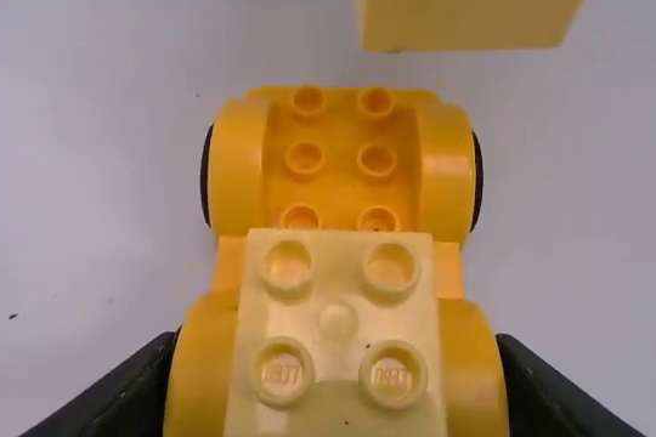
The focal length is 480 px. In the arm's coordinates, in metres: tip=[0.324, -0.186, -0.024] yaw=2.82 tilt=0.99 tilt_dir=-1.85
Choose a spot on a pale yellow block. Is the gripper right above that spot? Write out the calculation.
Pale yellow block: at (338, 311)
Going straight down, the gripper lands at: (332, 361)
Error right in the picture: about 0.002 m
Error up in the picture: about 0.003 m
Picture right, in the arm's axes = (cos(yaw), sin(yaw)) = (cos(2.82), sin(2.82)) = (-0.949, 0.316)
Picture up, in the arm's axes = (-sin(yaw), cos(yaw)) = (-0.316, -0.949)
Move = error right * picture right + error up * picture up = 0.002 * (-0.949, 0.316) + 0.003 * (-0.316, -0.949) = (-0.003, -0.002) m
Goal = tip + move = (0.324, -0.186) + (-0.003, -0.002) = (0.321, -0.188) m
Length of the move = sqrt((-0.003)^2 + (-0.002)^2) = 0.004 m
Lined up (within 0.02 m)? 0.004 < 0.02, so yes
